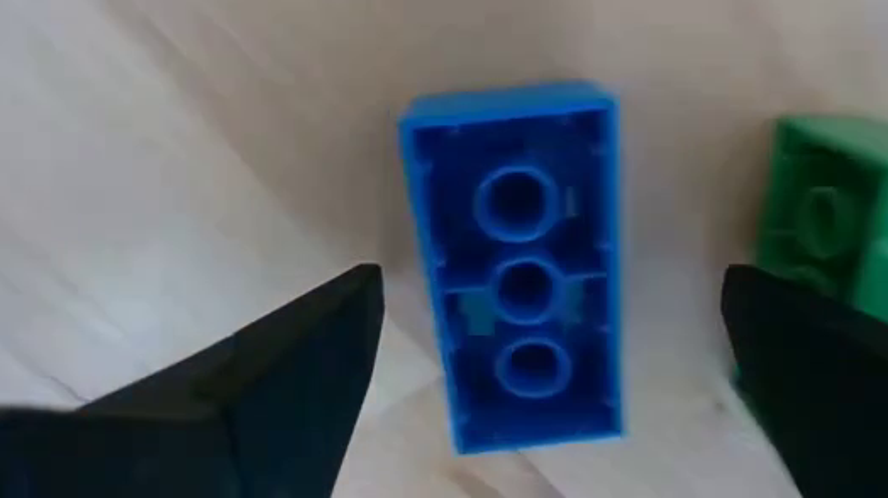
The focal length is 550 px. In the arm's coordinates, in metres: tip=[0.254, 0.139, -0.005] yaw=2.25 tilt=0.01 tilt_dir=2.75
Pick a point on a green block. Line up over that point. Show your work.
Green block: at (876, 219)
Where the gripper would land: (562, 283)
Offset right in the image ≈ 0.043 m
Offset up in the image ≈ 0.023 m
Image right, in the arm's axes = (cos(yaw), sin(yaw)) = (cos(2.25), sin(2.25)) = (-0.628, 0.778)
Image up, in the arm's axes = (-sin(yaw), cos(yaw)) = (-0.778, -0.628)
Move = offset right * image right + offset up * image up = 0.043 * (-0.628, 0.778) + 0.023 * (-0.778, -0.628) = (-0.045, 0.019) m
Target = tip + move = (0.254, 0.139) + (-0.045, 0.019) = (0.209, 0.158) m
Distance to move = sqrt((-0.045)^2 + 0.019^2) = 0.049 m
Lined up already (within 0.02 m)? 0.049 >= 0.02, so no
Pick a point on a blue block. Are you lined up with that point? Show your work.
Blue block: at (516, 270)
Where the gripper would land: (562, 283)
Offset right in the image ≈ -0.009 m
Offset up in the image ≈ 0.008 m
Image right, in the arm's axes = (cos(yaw), sin(yaw)) = (cos(2.25), sin(2.25)) = (-0.628, 0.778)
Image up, in the arm's axes = (-sin(yaw), cos(yaw)) = (-0.778, -0.628)
Move = offset right * image right + offset up * image up = -0.009 * (-0.628, 0.778) + 0.008 * (-0.778, -0.628) = (-0.001, -0.012) m
Target = tip + move = (0.254, 0.139) + (-0.001, -0.012) = (0.253, 0.127) m
Distance to move = sqrt((-0.001)^2 + (-0.012)^2) = 0.012 m
Lined up (within 0.02 m)? 0.012 < 0.02, so yes
